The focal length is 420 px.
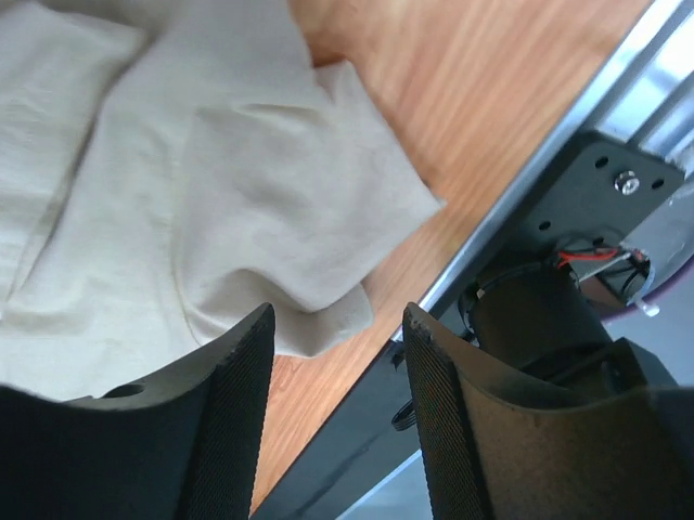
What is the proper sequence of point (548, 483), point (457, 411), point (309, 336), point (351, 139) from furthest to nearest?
1. point (309, 336)
2. point (351, 139)
3. point (457, 411)
4. point (548, 483)

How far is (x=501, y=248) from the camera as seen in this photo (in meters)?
0.23

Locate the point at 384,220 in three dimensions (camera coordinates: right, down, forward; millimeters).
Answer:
(21, -18, 204)

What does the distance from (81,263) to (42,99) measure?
0.281 feet

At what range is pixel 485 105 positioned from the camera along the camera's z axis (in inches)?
7.01

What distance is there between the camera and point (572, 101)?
0.18 meters

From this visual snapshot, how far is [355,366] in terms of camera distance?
31.1 cm

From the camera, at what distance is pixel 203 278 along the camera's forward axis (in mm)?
226

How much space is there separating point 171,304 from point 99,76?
128mm

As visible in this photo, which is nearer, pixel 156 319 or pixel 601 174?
pixel 601 174

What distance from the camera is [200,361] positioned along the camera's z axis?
3.71 inches

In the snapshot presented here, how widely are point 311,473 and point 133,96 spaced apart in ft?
1.37

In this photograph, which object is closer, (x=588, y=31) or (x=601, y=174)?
(x=588, y=31)

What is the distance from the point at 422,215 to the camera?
7.86 inches

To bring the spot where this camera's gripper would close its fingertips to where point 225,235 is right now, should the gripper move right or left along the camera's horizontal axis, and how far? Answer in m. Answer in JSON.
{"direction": "left", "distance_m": 0.057}

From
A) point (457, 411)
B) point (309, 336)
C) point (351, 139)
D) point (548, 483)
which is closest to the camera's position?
point (548, 483)

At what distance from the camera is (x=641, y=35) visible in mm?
165

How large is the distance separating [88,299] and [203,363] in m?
0.17

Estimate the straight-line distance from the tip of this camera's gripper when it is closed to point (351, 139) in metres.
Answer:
0.08

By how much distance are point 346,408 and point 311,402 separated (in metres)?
0.03

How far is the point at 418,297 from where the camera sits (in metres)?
0.27

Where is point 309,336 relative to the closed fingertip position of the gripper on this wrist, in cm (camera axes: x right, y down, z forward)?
(-1.7, 2.3, 8.2)

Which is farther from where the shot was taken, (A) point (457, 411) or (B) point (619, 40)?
(B) point (619, 40)

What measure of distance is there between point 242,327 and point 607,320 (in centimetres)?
28.5

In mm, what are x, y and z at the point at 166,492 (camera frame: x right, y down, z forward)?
(-27, 36, 64)

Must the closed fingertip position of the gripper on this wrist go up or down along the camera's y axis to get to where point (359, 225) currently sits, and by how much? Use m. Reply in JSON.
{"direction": "up", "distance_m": 0.036}

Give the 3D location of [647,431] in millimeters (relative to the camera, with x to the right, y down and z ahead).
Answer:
(26, 15, 35)
